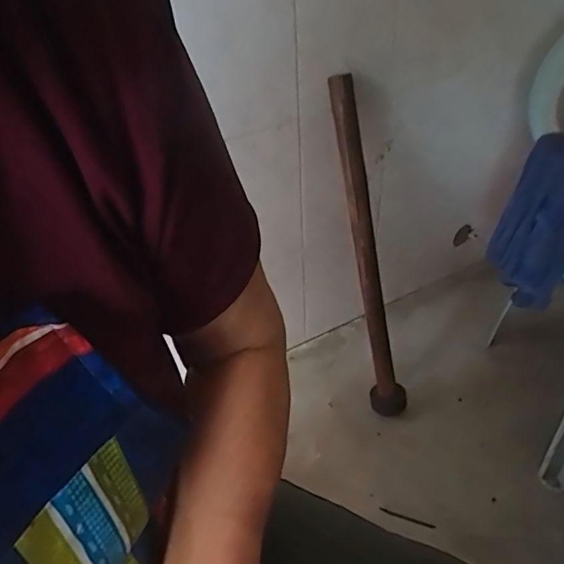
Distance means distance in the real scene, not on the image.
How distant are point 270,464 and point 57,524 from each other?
0.146 m

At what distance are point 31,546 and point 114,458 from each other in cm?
4.3

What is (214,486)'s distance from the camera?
28.0cm

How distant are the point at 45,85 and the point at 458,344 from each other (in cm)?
125.7

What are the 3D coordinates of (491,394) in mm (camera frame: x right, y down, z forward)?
(498, 268, 1165)

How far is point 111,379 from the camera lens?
0.203 m

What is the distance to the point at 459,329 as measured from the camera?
128.8cm

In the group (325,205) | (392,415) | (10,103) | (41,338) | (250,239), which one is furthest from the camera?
(392,415)

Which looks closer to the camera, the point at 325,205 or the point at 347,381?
the point at 325,205

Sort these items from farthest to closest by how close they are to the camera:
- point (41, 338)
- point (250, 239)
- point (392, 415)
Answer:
1. point (392, 415)
2. point (250, 239)
3. point (41, 338)

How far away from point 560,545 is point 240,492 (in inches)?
34.08

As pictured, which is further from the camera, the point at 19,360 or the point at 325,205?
the point at 325,205

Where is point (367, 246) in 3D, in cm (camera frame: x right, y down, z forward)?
(17.1, -7.0, 98.1)

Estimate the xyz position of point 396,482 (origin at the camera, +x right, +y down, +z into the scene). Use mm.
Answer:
(242, 423, 1034)

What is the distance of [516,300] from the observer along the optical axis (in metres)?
0.961

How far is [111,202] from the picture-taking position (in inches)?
7.41

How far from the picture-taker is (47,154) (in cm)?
16.7

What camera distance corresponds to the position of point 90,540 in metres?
0.210

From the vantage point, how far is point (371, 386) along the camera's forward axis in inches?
43.28

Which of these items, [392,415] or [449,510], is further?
[392,415]

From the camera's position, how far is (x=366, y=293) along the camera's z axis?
103.7 centimetres

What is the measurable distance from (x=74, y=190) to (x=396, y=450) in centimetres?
102.6

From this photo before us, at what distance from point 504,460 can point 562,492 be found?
0.415 feet
